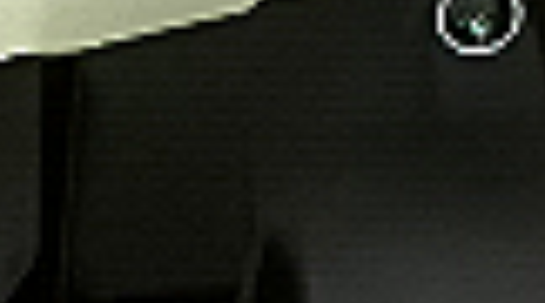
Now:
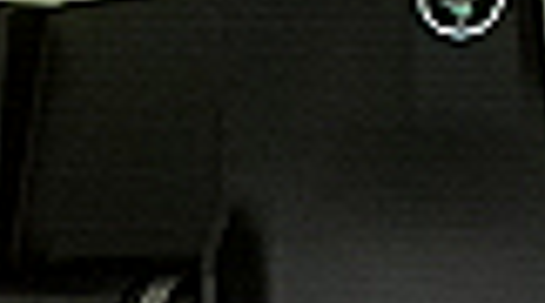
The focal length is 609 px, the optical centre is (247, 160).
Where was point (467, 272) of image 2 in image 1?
[509, 290]
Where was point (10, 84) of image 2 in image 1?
[46, 132]
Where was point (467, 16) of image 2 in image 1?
[487, 33]
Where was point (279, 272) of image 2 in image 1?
[317, 301]
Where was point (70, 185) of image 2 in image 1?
[109, 225]
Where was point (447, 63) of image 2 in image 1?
[469, 78]
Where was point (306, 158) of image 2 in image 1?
[335, 185]
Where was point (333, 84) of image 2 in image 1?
[357, 109]
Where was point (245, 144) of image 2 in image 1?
[274, 176]
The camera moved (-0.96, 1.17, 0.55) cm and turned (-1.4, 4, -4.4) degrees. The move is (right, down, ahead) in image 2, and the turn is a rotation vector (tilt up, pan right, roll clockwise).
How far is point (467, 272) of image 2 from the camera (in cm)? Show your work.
Match in image 1: (509, 290)
Lens distortion: small
Without the rotation = (509, 290) rotated by (1.4, -4, 4.4) degrees = (449, 289)
Disparity in x = 449 − 467 = -18 px
Pixels from centre = 449 − 247 = 202 px
Depth = (focal length × move right − pixels from centre × move ahead) ÷ disparity = (609 × (-0.96) − 202 × 0.55) ÷ (-18) = (-584.64 − 111.1) ÷ (-18) = -695.74 ÷ (-18) = 38.7 cm
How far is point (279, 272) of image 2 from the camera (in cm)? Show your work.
Match in image 1: (317, 301)
Lens distortion: small
Without the rotation = (317, 301) rotated by (1.4, -4, 4.4) degrees = (264, 288)
Disparity in y = 288 − 272 = 16 px
Pixels from centre = 288 − 160 = 128 px
Depth = (focal length × move down − pixels from centre × move ahead) ÷ disparity = (609 × 1.17 − 128 × 0.55) ÷ 16 = (712.53 − 70.4) ÷ 16 = 642.13 ÷ 16 = 40.1 cm
